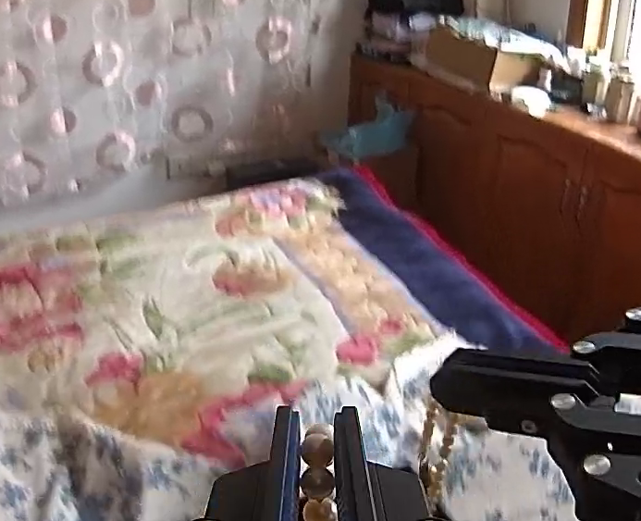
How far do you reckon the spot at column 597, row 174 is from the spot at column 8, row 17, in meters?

1.80m

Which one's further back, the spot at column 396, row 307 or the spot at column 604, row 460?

the spot at column 396, row 307

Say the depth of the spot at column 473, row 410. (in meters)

0.18m

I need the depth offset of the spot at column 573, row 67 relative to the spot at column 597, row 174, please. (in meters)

0.30m

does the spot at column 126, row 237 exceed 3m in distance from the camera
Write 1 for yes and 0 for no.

0

